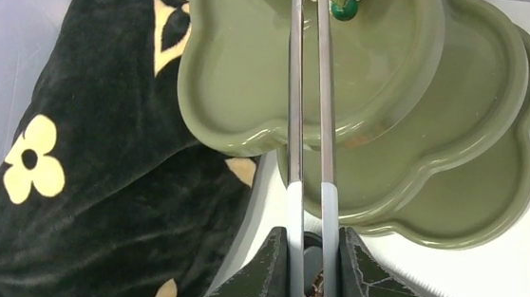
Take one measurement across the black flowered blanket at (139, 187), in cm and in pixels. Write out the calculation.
Actual span ≈ 28.3 cm
Edges: (17, 130), (236, 233)
Apparent span = √((236 − 17)² + (233 − 130)²) = 242 px
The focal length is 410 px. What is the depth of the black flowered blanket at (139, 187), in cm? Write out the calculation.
Depth = focal length × actual span ÷ apparent span = 410 × 28.3 ÷ 242 = 47.9 cm
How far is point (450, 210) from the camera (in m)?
0.413
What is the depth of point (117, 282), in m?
0.468
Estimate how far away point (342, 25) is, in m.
0.229
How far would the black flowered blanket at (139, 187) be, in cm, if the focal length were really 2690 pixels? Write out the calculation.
Depth = focal length × actual span ÷ apparent span = 2690 × 28.3 ÷ 242 = 314.6 cm
